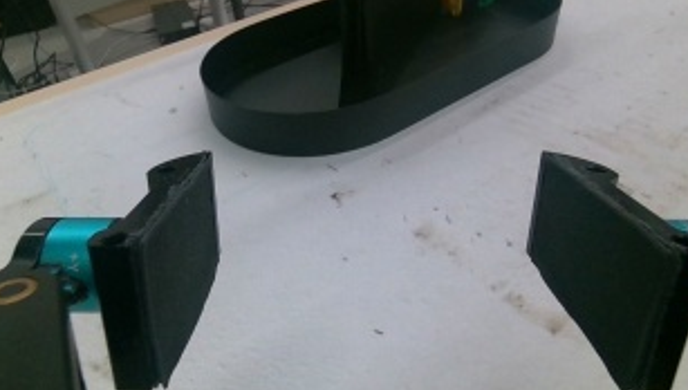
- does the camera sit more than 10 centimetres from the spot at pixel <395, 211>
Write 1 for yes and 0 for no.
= 1
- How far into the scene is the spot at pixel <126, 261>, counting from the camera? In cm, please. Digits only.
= 6.9
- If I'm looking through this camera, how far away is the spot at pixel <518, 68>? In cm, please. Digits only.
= 34.8
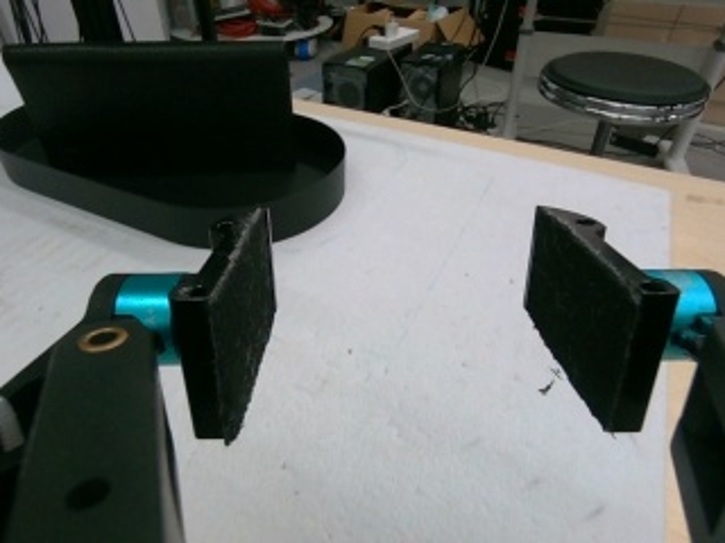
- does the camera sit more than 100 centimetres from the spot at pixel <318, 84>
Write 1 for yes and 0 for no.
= 1
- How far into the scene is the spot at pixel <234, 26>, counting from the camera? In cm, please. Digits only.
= 274.1
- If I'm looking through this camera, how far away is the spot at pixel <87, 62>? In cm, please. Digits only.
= 32.5
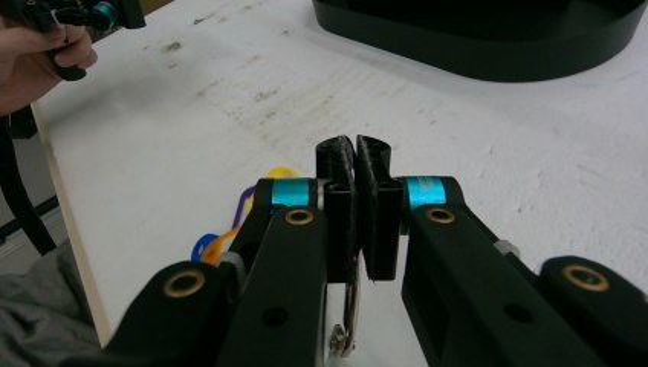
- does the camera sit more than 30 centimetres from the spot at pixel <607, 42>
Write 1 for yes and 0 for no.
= 0
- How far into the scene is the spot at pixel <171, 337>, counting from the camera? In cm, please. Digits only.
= 4.7
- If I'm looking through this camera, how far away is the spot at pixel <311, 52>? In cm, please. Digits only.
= 32.2
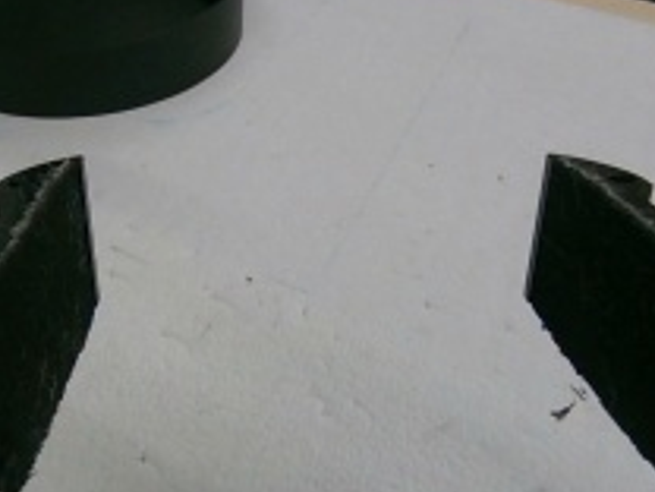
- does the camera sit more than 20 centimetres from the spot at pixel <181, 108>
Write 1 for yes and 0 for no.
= 1
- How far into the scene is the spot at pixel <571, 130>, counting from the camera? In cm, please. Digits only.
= 28.9
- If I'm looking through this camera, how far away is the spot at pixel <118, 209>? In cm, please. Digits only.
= 22.8
